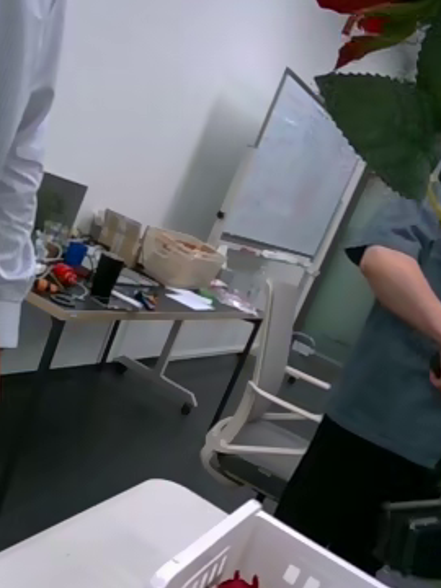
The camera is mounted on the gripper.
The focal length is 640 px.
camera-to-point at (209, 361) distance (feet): 15.2
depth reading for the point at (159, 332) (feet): 13.1
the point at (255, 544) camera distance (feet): 2.4
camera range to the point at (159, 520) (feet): 2.8
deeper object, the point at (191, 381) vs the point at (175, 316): point at (191, 381)
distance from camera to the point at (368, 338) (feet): 4.4
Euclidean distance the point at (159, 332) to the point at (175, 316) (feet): 5.2
